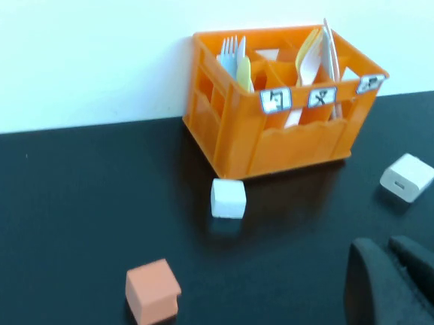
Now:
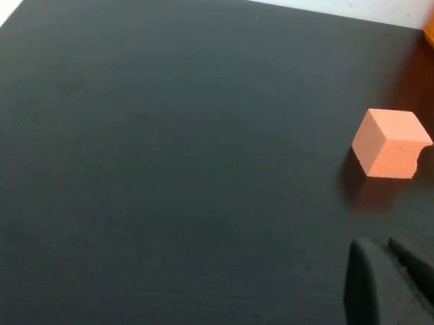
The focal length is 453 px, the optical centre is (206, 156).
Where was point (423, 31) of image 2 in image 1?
[182, 118]
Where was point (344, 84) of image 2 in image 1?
[118, 217]
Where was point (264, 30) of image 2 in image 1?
[36, 170]
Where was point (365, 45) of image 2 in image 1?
[135, 156]
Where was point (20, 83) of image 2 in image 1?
out of view
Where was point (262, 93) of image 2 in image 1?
[39, 262]
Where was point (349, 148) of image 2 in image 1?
[124, 298]
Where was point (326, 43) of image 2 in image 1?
[99, 166]
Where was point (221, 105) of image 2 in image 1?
out of view
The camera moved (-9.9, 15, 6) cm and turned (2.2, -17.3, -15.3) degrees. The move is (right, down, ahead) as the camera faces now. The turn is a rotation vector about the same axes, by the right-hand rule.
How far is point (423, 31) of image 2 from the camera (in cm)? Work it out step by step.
Match in image 1: (182, 118)
Lens distortion: small
Without the rotation = (182, 118) rotated by (-2.2, 17.3, 15.3) degrees = (328, 148)
Parallax in y = 148 − 31 = 117 px
Pixels from centre = 148 − 156 = -8 px
Depth = (focal length × move down − pixels from centre × move ahead) / parallax = (453 × 15 − (-8) × 6) / 117 = (6795 − (-48)) / 117 = 6843 / 117 = 58.5 cm
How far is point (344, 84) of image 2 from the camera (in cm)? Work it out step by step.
Match in image 1: (118, 217)
Lens distortion: small
Without the rotation = (118, 217) rotated by (-2.2, 17.3, 15.3) degrees = (239, 226)
Parallax in y = 226 − 84 = 142 px
Pixels from centre = 226 − 156 = 70 px
Depth = (focal length × move down − pixels from centre × move ahead) / parallax = (453 × 15 − 70 × 6) / 142 = (6795 − 420) / 142 = 6375 / 142 = 44.9 cm
